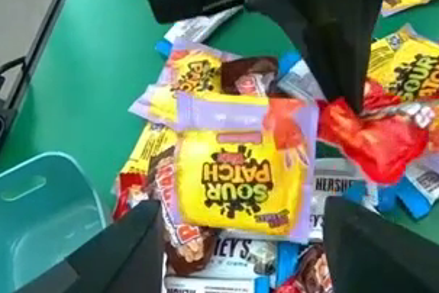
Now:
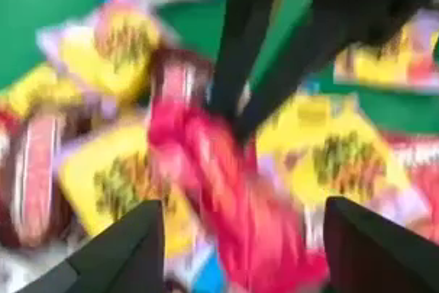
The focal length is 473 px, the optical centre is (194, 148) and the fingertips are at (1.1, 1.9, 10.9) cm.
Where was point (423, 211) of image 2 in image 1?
out of view
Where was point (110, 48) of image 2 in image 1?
[186, 87]
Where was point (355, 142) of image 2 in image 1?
[424, 62]
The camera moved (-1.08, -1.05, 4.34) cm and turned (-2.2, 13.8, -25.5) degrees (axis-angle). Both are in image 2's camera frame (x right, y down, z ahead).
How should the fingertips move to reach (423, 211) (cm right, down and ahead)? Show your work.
Same point in image 1: out of view, so can't triangulate
Estimated depth ≈ 25.3 cm
Right of the camera ≈ 12.4 cm
Down from the camera ≈ 3.4 cm
Offset = (right, down, depth) − fingertips = (12.4, 3.4, 25.3) − (1.1, 1.9, 10.9) = (11.3, 1.5, 14.4) cm
Would closing now pinch that exact spot? no
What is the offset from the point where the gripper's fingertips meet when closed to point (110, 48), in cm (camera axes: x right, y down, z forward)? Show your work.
Same point in image 1: (186, 87)
Lens distortion: small
Without the rotation = (186, 87) rotated by (2.2, -13.8, 25.5) degrees = (105, 44)
Shift in x = 105 − 110 = -5 px, too small to triangulate
Estimated depth ≈ 30.0 cm
Right of the camera = (x − centre x) × depth ÷ focal length = (110 − 194) × 30.0 ÷ 473 = -5.3 cm
Down from the camera = (y − centre y) × depth ÷ focal length = (48 − 148) × 30.0 ÷ 473 = -6.3 cm
Offset = (right, down, depth) − fingertips = (-5.3, -6.3, 30.0) − (1.1, 1.9, 10.9) = (-6.4, -8.2, 19.1) cm
Would closing now pinch that exact spot? no
